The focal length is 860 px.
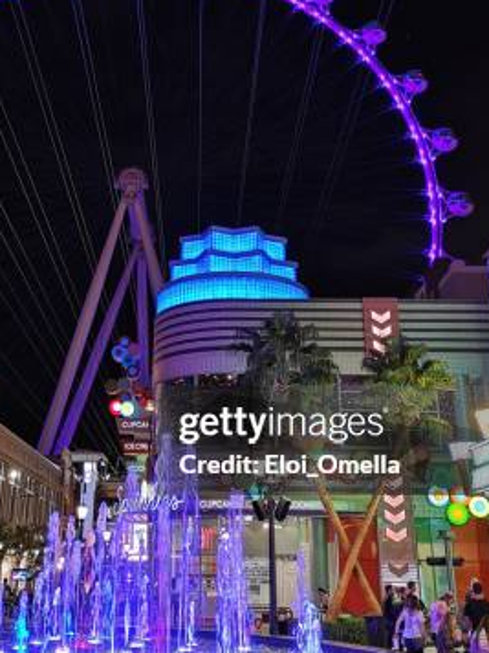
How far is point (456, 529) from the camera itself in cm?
3847

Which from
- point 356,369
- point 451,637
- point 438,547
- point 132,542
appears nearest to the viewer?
point 451,637

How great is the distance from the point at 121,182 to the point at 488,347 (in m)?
30.1

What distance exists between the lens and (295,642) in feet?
70.6

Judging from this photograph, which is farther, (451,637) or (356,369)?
(356,369)

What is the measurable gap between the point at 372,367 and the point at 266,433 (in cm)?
895

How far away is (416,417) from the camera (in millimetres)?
37963

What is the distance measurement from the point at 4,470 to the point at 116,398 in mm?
11959

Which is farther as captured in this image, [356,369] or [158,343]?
[158,343]

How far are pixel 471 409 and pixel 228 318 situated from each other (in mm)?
37771

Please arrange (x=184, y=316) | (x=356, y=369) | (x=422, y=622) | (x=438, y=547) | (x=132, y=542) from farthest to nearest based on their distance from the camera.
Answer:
1. (x=184, y=316)
2. (x=356, y=369)
3. (x=438, y=547)
4. (x=132, y=542)
5. (x=422, y=622)

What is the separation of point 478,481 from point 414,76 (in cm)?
2014

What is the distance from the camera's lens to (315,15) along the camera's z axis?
38.9m

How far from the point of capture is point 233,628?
21.5 meters

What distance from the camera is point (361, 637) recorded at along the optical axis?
2887 cm

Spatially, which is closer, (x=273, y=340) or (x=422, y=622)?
(x=422, y=622)

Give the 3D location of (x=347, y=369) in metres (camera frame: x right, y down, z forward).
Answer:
(6.79, 2.81, 58.26)

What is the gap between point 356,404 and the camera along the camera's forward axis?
131ft

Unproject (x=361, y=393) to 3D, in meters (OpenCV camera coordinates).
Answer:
(5.62, 3.17, 42.33)

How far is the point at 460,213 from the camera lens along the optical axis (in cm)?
4583

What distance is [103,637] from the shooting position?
2423 centimetres

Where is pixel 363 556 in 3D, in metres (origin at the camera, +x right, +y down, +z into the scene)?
(5.03, 9.72, 37.99)

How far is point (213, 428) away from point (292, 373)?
7.19m
